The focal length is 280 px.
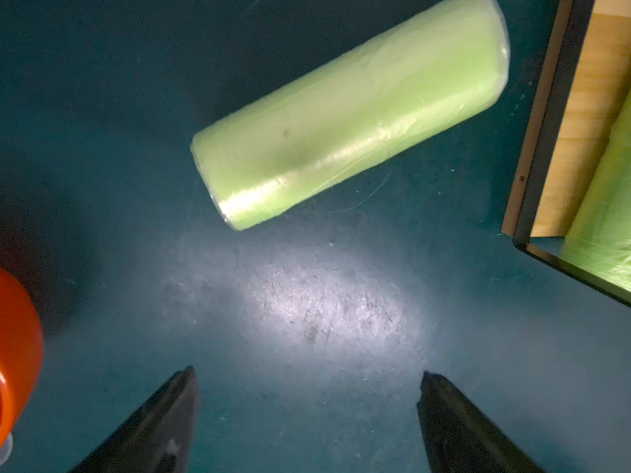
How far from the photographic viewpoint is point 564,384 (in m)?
0.28

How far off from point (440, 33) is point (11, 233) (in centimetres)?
23.1

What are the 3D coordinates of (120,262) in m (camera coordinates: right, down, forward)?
(-0.115, 0.014, 0.166)

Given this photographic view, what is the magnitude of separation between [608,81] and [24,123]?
31.6 cm

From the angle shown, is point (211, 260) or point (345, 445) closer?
point (211, 260)

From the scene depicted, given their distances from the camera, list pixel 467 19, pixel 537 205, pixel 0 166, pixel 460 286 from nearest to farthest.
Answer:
pixel 467 19 < pixel 0 166 < pixel 537 205 < pixel 460 286

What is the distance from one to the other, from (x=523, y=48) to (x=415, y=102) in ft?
0.33

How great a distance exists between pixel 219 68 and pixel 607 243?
0.772ft

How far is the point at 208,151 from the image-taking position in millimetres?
115

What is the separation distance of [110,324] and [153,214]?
0.08m

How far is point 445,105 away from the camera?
0.412ft

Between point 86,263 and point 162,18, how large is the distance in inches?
5.14

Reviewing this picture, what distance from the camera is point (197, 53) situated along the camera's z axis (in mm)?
138

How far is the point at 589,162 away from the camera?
18.4 cm

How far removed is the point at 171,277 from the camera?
174 mm

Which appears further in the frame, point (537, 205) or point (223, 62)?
point (537, 205)

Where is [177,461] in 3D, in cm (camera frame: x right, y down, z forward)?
(-4.2, 6.3, 8.6)

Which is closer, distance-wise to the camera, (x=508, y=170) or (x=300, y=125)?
(x=300, y=125)

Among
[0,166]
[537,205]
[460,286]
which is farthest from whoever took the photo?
[460,286]

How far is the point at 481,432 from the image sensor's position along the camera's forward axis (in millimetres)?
66

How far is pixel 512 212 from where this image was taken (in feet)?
0.63

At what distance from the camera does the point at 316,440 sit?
0.795 ft

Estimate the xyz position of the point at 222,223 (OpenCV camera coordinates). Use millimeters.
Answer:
(-56, -7, 169)
